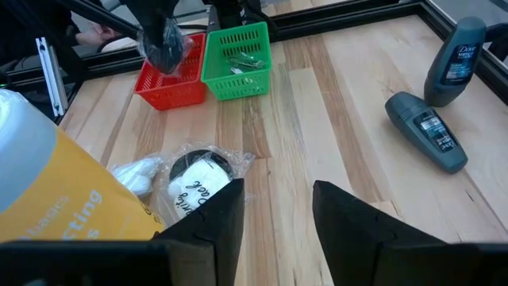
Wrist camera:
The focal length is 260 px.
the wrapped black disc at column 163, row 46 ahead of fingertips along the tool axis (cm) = 31.2
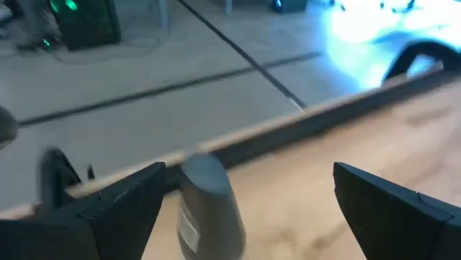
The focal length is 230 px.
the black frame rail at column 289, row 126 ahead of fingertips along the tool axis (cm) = 16.5
